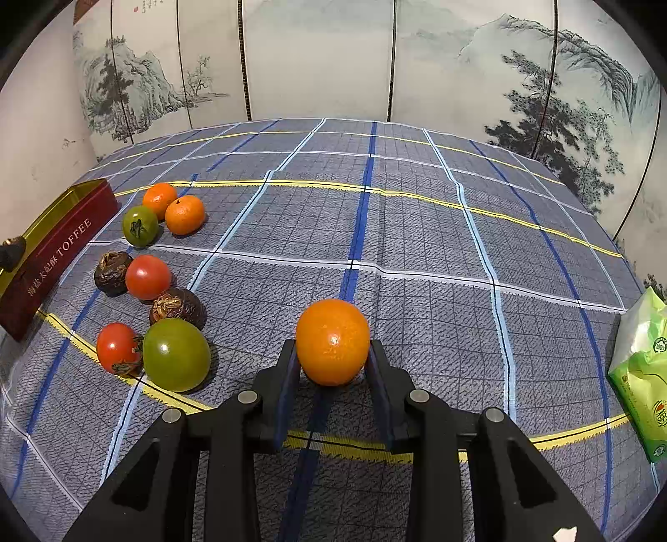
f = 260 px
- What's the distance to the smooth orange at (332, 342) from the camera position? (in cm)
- 10 cm
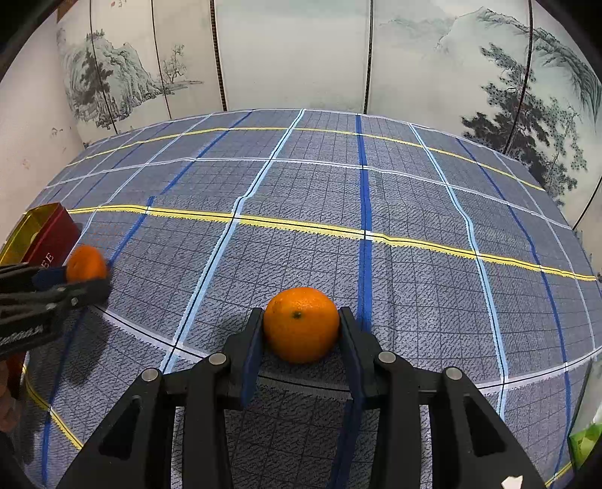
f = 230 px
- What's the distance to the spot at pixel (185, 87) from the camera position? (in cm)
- 71 cm
